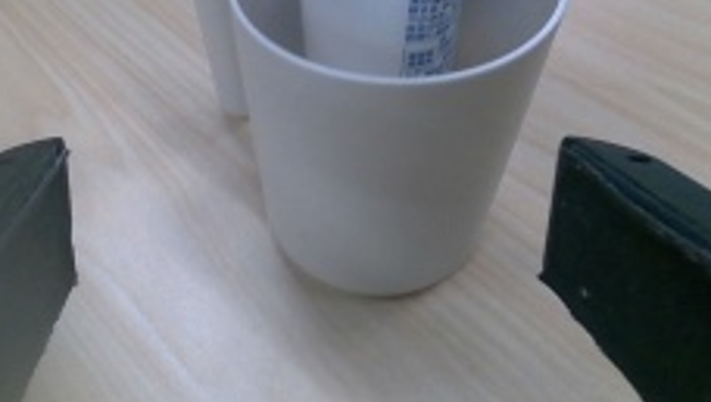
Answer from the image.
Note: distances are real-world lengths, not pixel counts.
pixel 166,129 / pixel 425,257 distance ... 11cm
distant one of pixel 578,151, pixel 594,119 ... pixel 594,119
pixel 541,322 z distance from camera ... 21cm
